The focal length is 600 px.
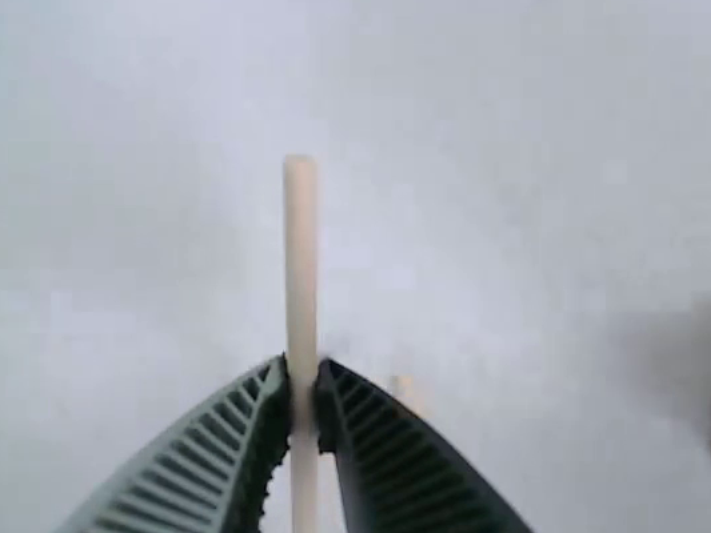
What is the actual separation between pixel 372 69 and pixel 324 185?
0.035 metres

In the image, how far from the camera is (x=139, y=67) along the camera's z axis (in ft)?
0.555

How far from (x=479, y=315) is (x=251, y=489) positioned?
0.319ft

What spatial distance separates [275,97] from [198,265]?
0.053m

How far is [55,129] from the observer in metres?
0.172

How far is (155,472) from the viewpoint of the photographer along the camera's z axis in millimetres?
91

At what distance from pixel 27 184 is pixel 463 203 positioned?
0.127 m

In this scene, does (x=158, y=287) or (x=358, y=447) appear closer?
(x=358, y=447)

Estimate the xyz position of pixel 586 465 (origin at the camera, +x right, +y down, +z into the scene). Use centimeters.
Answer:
(6.7, 5.8, 17.9)

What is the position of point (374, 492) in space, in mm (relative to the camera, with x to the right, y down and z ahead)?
(3, 35, 94)

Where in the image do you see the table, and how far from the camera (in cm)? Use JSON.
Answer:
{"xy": [63, 149], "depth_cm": 17.2}

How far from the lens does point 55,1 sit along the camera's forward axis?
0.167 meters

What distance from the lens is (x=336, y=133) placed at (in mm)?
171

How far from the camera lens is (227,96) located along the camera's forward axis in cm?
17.0

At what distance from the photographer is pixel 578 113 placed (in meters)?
0.170

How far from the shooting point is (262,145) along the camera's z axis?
17.1 cm

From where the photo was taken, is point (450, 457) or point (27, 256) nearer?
point (450, 457)
